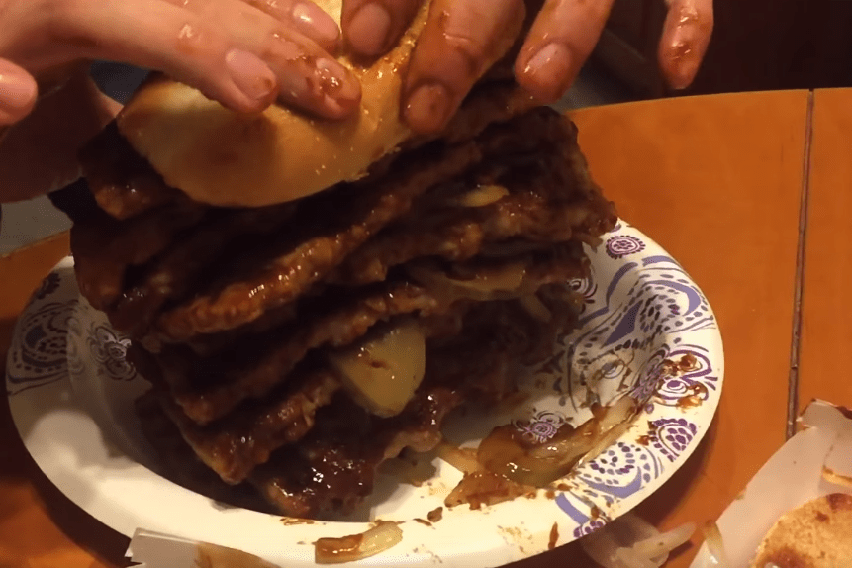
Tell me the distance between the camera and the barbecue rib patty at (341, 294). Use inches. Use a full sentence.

From the lens, the barbecue rib patty at (341, 294) is about 14.9 inches away.

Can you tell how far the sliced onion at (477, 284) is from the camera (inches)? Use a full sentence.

From the viewpoint of this photo, the sliced onion at (477, 284) is 15.5 inches away.

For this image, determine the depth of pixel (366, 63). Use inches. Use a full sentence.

Looking through the camera, pixel (366, 63) is about 13.9 inches away.

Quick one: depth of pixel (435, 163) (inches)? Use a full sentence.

Pixel (435, 163) lies at roughly 14.7 inches from the camera.

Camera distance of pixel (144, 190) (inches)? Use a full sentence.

Pixel (144, 190) has a depth from the camera of 13.4 inches.

